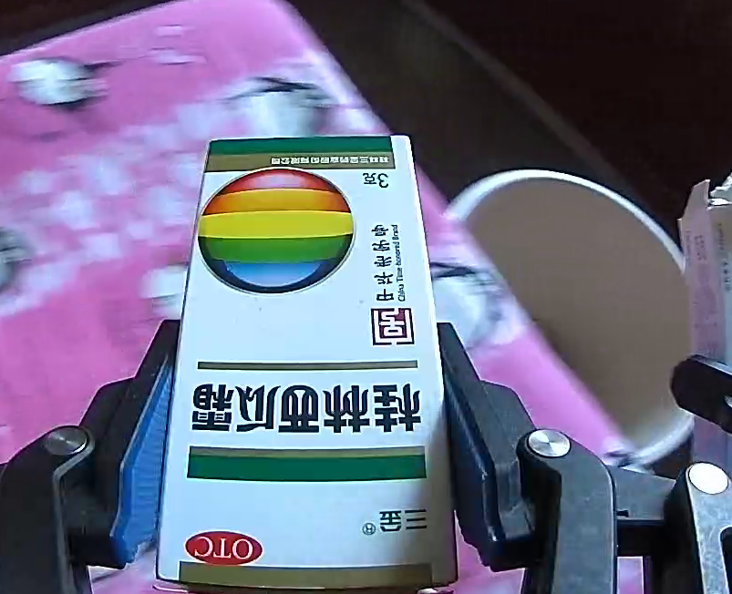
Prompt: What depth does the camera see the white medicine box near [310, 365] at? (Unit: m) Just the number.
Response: 0.102

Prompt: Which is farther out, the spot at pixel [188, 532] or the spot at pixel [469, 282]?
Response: spot at pixel [469, 282]

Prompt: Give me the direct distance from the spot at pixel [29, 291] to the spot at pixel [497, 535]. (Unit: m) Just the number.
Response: 0.248

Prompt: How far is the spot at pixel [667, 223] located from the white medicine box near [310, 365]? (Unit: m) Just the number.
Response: 1.181

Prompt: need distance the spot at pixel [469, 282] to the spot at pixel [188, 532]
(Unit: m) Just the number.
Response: 0.230

